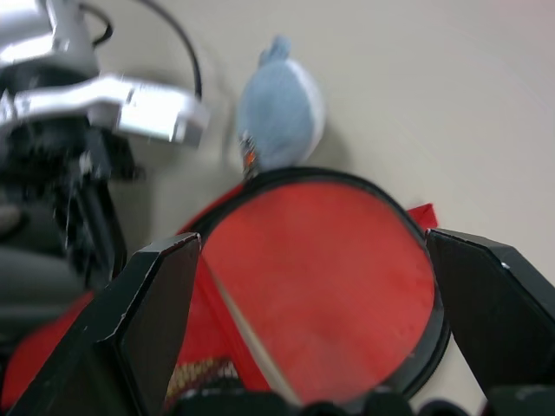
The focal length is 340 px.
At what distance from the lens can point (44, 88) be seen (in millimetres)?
186

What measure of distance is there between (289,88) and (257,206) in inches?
3.52

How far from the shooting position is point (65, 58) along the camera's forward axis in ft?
0.634

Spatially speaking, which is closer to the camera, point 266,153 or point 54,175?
point 54,175

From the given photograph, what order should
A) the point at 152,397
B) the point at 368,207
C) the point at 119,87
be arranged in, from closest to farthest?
the point at 152,397 → the point at 119,87 → the point at 368,207

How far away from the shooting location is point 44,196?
195 millimetres

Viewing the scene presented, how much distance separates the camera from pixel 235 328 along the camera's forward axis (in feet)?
0.698

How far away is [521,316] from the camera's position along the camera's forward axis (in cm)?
6.4

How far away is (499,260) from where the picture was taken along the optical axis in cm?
7.2

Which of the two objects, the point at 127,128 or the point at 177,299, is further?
the point at 127,128

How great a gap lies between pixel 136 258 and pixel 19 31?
0.189m

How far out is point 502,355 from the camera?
69mm

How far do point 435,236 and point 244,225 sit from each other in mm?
158

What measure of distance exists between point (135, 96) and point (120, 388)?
0.156 meters

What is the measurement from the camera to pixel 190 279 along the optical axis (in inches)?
3.77

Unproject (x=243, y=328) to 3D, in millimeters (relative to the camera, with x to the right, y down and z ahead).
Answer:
(-19, 75, 213)

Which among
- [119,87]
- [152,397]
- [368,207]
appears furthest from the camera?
[368,207]

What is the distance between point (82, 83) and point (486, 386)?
23.5 cm

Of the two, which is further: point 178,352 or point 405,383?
point 405,383

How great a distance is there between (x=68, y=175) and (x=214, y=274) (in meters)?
0.104

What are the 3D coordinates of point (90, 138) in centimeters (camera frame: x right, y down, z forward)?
(-10.1, -3.9, 18.9)

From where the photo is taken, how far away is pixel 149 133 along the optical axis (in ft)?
0.596

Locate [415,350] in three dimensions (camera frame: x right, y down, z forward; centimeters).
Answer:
(9.1, 9.1, 21.8)
